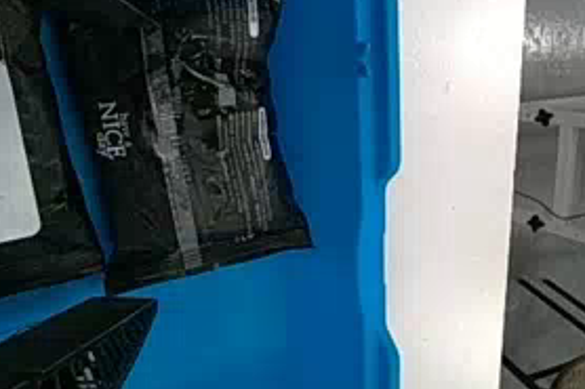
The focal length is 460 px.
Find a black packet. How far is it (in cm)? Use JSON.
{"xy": [171, 78], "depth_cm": 18.0}
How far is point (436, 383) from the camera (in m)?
0.357
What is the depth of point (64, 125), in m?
0.184
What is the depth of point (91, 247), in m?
0.183
